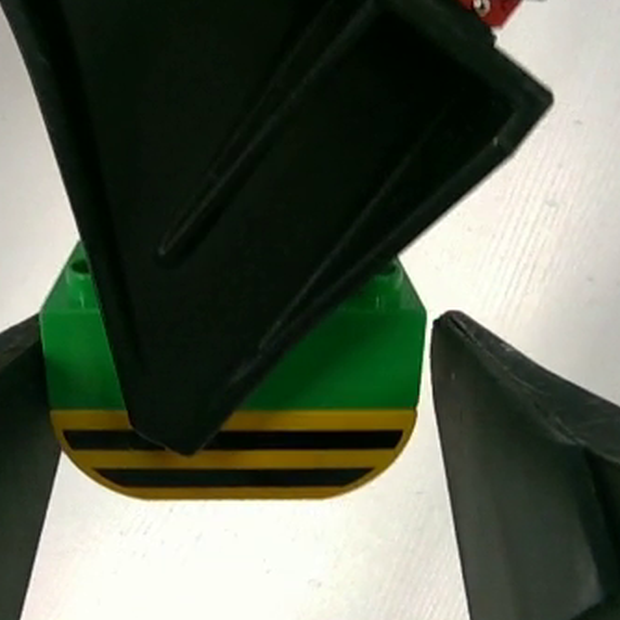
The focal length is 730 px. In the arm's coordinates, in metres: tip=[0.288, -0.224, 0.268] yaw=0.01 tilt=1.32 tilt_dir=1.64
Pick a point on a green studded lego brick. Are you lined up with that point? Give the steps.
Green studded lego brick: at (344, 366)
Going straight down, the gripper lands at: (249, 325)
Error right in the picture: about 0.022 m
Error up in the picture: about -0.015 m
Picture right, in the arm's axes = (cos(yaw), sin(yaw)) = (cos(0.01), sin(0.01)) = (1.000, 0.010)
Picture up, in the arm's axes = (-sin(yaw), cos(yaw)) = (-0.010, 1.000)
Move = error right * picture right + error up * picture up = 0.022 * (1.000, 0.010) + (-0.015) * (-0.010, 1.000) = (0.022, -0.015) m
Goal = tip + move = (0.288, -0.224) + (0.022, -0.015) = (0.310, -0.239) m
Length of the move = sqrt(0.022^2 + (-0.015)^2) = 0.027 m
Lined up (within 0.02 m)? 0.027 >= 0.02, so no
